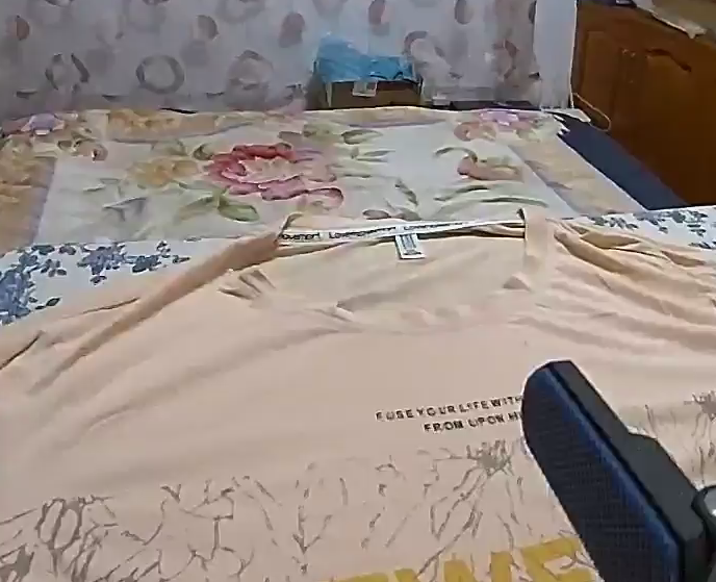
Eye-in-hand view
Of the floral bedspread located at <284, 172> and the spot at pixel <105, 405>, the more remote from the camera is the floral bedspread located at <284, 172>.
The range from the camera to the spot at pixel <201, 231> is 1020 mm.
The vector from the spot at pixel <105, 405> to the floral bedspread located at <284, 172> has a length of 999 mm.
The depth of the spot at pixel <578, 182> is 1264 mm.
Judging by eye, the spot at pixel <65, 541> is 229 mm from the camera.
The spot at pixel <233, 184> has a depth from the camera of 1184 mm.
The distance between the lens and the spot at pixel <321, 287> is 410 mm.
